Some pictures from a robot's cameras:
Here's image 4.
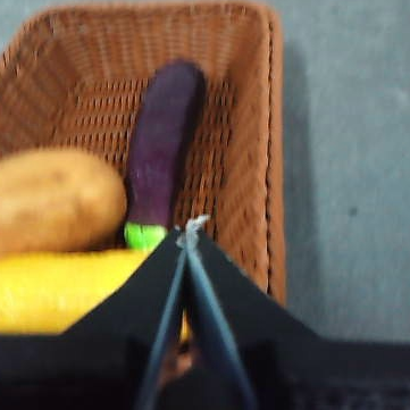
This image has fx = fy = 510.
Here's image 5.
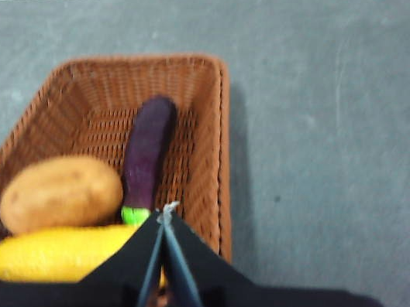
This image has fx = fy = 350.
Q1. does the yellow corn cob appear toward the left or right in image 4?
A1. Left

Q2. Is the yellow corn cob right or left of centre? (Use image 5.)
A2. Left

